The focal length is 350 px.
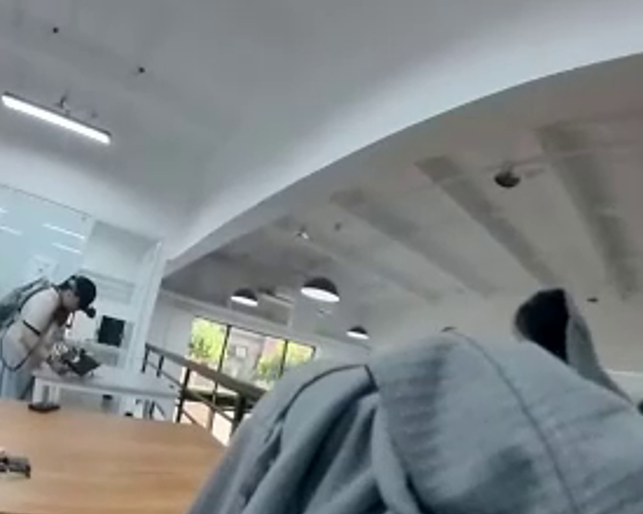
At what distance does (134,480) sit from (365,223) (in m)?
4.749

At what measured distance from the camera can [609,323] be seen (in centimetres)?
479.9

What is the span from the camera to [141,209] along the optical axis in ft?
16.236

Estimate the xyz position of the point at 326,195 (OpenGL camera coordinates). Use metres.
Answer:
(0.023, 0.374, -2.197)

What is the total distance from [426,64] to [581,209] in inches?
117.09

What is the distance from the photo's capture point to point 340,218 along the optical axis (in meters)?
5.433

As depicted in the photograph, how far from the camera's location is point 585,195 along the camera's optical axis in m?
3.280

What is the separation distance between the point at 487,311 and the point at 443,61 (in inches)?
224.46

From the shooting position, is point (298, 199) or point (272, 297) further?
point (272, 297)

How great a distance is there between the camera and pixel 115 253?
17.377ft

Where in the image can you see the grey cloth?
(524, 445)

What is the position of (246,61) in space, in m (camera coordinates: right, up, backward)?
(-0.734, 1.810, -3.313)

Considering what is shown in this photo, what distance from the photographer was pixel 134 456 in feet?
3.426

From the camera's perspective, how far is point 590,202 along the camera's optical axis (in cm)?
333.5

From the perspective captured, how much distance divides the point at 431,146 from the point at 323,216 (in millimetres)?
3963

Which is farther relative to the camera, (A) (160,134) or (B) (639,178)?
(A) (160,134)

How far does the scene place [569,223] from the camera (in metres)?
3.890

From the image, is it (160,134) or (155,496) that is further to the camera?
(160,134)
